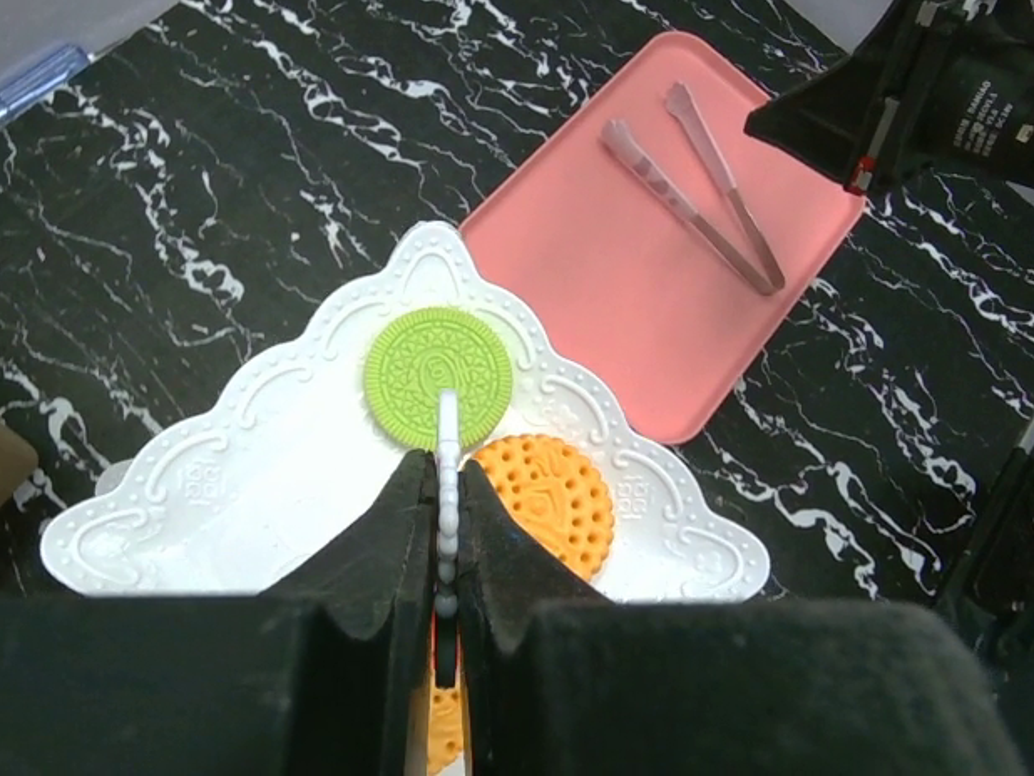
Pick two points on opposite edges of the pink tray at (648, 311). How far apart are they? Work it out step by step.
True span: about 22.3 cm
Opposite edges: (565, 124), (770, 331)
Span in pixels = sqrt((770 - 565)^2 + (331 - 124)^2) = 291 px
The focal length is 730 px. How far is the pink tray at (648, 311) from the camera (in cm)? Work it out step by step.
Depth = focal length * true span / span in pixels = 730 * 22.3 / 291 = 55.9 cm
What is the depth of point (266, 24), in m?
0.545
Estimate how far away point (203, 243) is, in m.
0.490
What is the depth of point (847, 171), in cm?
37.4
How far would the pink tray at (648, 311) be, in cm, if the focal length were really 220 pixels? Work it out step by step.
Depth = focal length * true span / span in pixels = 220 * 22.3 / 291 = 16.9 cm
